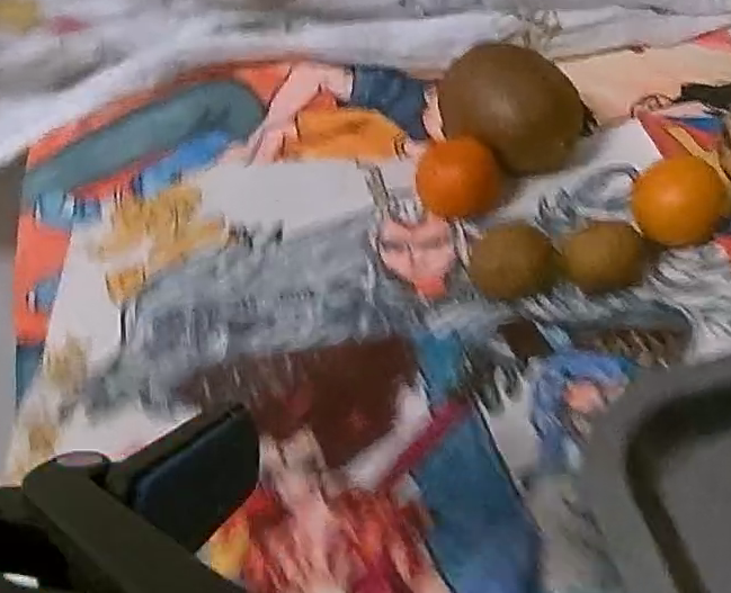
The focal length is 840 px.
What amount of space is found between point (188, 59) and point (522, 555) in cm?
29.2

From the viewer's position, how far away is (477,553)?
0.211 m

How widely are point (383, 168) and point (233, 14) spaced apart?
116 mm

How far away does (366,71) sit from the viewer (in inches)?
15.83

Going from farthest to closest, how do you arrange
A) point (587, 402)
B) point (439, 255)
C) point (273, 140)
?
point (273, 140) > point (439, 255) > point (587, 402)

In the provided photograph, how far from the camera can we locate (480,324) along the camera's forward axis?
285 millimetres

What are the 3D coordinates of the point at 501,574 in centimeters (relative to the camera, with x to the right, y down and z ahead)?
(3.3, 7.2, 20.6)

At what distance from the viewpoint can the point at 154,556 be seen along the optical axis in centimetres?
8.3

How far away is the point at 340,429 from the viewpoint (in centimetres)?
24.8

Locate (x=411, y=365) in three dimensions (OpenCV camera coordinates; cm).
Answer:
(1.5, 2.2, 27.2)

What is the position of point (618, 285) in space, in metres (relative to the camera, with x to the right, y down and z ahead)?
(0.088, -0.003, 0.281)

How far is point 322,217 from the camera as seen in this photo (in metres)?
0.334

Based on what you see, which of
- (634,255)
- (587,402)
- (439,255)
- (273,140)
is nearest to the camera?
(587,402)

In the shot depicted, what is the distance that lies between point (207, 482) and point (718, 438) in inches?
6.49

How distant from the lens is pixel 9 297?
513mm

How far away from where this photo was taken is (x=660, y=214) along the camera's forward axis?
287mm

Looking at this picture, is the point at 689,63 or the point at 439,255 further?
the point at 689,63

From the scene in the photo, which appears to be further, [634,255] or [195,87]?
[195,87]

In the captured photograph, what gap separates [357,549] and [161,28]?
28.6 centimetres

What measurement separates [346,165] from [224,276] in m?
0.081

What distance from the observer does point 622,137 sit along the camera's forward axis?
0.355m

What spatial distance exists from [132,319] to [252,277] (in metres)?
0.048

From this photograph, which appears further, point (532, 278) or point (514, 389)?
point (532, 278)
